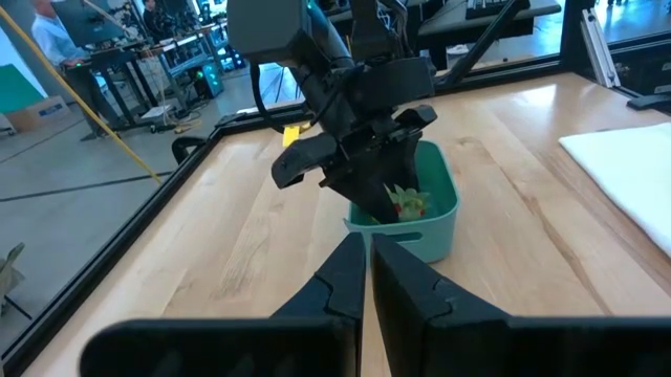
As for pixel (20, 267) and pixel (170, 95), the farther away is pixel (170, 95).
As for pixel (617, 126) and pixel (90, 44), the farther away is pixel (90, 44).
As for pixel (20, 300) and pixel (519, 153), the farther away is pixel (20, 300).
The distance from the camera to pixel (62, 273) is 2.01m.
The direct distance between pixel (62, 273) and pixel (617, 126) works out to 2.62m.
Between pixel (519, 153) and pixel (170, 95), the distance is 4.79m.
